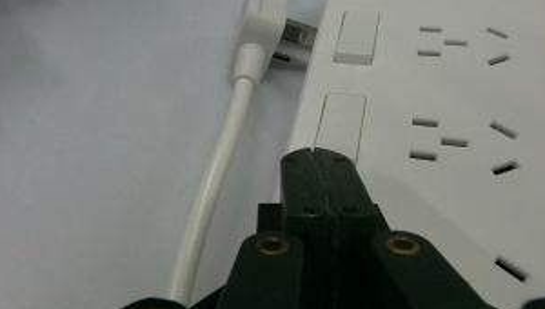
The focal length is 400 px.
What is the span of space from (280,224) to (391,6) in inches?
4.53

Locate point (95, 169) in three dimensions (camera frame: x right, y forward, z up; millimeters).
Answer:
(-74, 166, -6)

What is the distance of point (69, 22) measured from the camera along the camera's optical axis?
223mm

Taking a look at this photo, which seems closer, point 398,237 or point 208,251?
point 398,237

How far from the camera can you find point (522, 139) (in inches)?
4.68

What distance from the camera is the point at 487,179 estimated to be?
0.113 meters

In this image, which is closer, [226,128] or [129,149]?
[226,128]

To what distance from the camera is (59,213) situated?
0.157m

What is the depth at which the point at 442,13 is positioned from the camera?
0.498 feet

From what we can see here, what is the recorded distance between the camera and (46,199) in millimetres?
161

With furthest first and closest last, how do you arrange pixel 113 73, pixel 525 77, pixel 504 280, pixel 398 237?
1. pixel 113 73
2. pixel 525 77
3. pixel 504 280
4. pixel 398 237

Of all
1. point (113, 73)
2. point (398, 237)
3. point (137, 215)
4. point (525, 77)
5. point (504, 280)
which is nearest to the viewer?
point (398, 237)

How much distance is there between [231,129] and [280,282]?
0.269 ft

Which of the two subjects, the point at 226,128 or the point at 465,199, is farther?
the point at 226,128

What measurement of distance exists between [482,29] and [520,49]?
0.050 ft

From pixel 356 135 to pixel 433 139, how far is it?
0.024 metres

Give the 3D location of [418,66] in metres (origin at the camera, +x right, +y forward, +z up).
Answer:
(0.052, 0.139, 0.031)

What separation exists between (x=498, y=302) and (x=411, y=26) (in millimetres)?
101

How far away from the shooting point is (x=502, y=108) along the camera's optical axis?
0.412 feet

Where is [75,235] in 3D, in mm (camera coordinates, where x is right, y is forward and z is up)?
(-75, 150, -31)

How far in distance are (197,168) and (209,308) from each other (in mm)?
99

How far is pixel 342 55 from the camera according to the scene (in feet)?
0.477

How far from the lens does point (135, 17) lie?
0.714 ft
